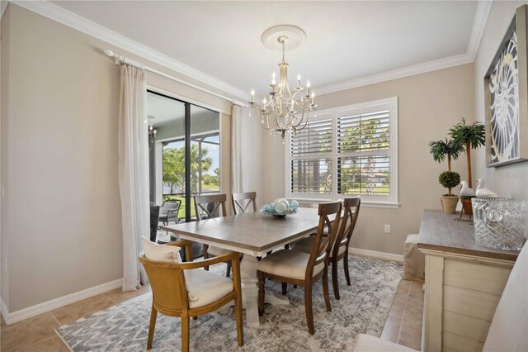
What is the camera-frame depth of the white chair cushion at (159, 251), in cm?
139.2
